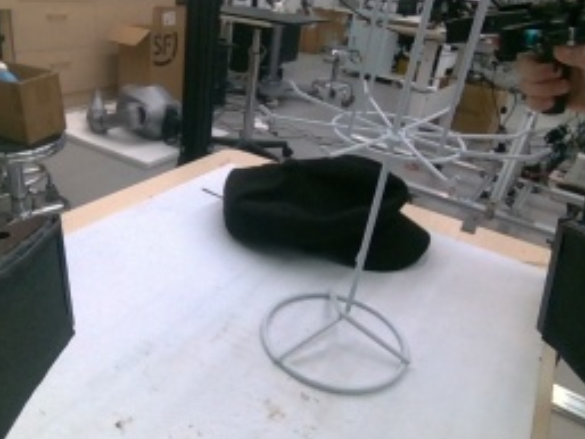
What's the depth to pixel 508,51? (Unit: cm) 50.3 centimeters.
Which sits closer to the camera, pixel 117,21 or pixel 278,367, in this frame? Pixel 278,367.
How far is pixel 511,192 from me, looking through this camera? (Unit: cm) 264.4 centimeters.
